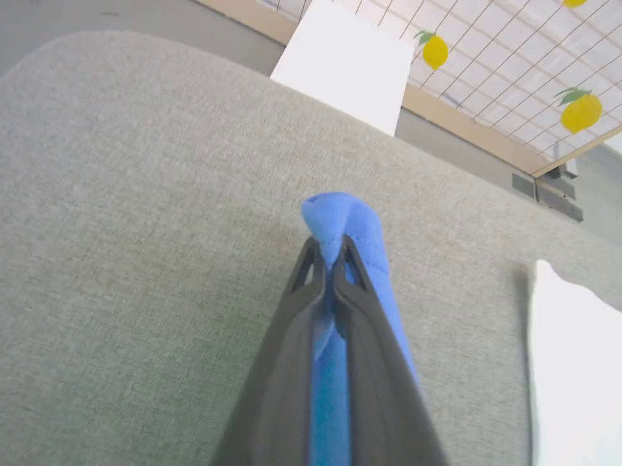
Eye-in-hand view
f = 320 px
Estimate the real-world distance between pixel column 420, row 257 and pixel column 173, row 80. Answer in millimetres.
Roughly 196 millimetres

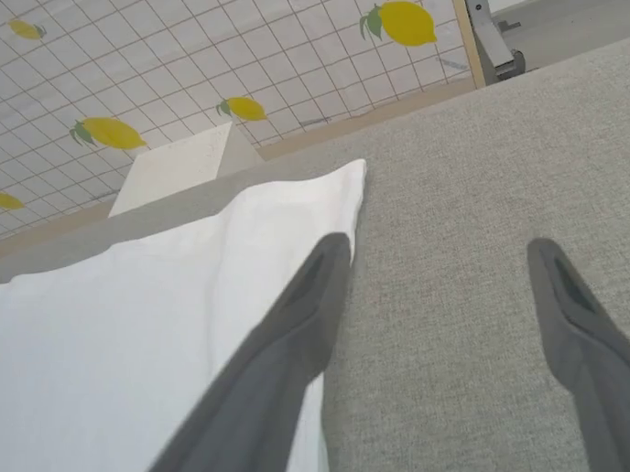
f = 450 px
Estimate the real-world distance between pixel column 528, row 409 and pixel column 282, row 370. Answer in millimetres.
Roughly 120 millimetres

